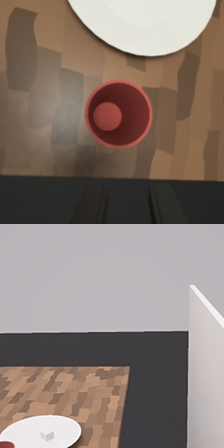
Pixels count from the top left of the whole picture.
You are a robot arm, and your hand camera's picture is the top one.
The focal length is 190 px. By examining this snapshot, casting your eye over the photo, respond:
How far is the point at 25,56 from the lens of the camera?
0.948 ft

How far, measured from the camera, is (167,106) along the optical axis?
1.039 ft

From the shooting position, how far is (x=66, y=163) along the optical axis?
0.289 m

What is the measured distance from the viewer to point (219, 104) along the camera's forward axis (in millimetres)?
332

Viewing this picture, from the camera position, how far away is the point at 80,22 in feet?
0.993

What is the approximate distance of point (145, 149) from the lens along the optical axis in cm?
30.8

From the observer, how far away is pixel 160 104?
315 mm

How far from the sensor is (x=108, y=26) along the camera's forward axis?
0.967 ft

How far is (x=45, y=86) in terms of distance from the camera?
0.291 metres
